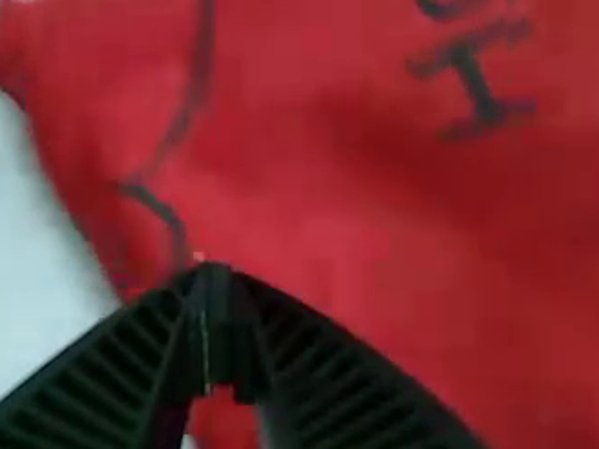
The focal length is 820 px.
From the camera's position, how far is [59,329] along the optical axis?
7.48 inches

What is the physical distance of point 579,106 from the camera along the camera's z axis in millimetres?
164

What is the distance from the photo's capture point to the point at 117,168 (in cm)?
16.7

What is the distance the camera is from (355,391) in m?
0.100

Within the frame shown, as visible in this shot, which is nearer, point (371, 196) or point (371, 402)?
point (371, 402)

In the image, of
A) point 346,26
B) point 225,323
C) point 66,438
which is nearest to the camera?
point 66,438

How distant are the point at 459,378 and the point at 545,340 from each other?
19mm

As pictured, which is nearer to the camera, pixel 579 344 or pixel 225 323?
pixel 225 323

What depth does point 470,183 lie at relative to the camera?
17.0 centimetres

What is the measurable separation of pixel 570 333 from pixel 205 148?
8.4 cm

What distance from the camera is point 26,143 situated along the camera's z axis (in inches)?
6.91

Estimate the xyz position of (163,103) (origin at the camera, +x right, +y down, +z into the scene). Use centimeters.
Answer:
(-2.8, -2.5, 16.7)

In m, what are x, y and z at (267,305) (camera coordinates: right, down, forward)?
(-0.005, 0.012, 0.120)

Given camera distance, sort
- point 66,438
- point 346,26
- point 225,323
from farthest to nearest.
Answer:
point 346,26
point 225,323
point 66,438

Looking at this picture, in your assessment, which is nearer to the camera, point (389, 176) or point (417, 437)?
point (417, 437)

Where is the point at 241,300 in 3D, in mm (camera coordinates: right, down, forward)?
(-8, 11, 121)

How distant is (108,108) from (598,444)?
0.395 ft

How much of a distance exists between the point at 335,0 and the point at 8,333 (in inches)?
4.15

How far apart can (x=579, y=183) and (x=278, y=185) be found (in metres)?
0.061

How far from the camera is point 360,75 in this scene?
16.3cm

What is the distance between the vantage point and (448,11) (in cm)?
16.2

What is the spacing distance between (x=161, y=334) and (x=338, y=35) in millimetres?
77

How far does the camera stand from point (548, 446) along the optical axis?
0.570 ft
